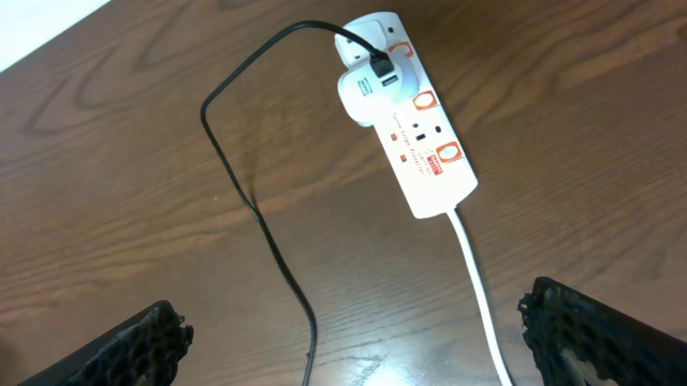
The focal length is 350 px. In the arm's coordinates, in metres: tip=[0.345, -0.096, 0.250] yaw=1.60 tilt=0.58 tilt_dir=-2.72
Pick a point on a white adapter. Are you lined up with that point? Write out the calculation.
White adapter: pixel (392, 101)
Where the gripper would land: (404, 252)
Gap right in the picture ≈ -0.003 m
Gap up in the picture ≈ 0.132 m
Picture right, in the arm's axes = (cos(yaw), sin(yaw)) = (cos(1.60), sin(1.60)) = (-0.029, 1.000)
Picture up, in the arm's axes = (-sin(yaw), cos(yaw)) = (-1.000, -0.029)
Move = gap right · picture right + gap up · picture up = -0.003 · (-0.029, 1.000) + 0.132 · (-1.000, -0.029) = (-0.132, -0.007) m
New position = tip + move = (0.345, -0.096) + (-0.132, -0.007) = (0.213, -0.103) m
Distance to move = √((-0.132)² + (-0.007)²) = 0.132 m
Lined up (within 0.02 m)? 0.132 ≥ 0.02, so no
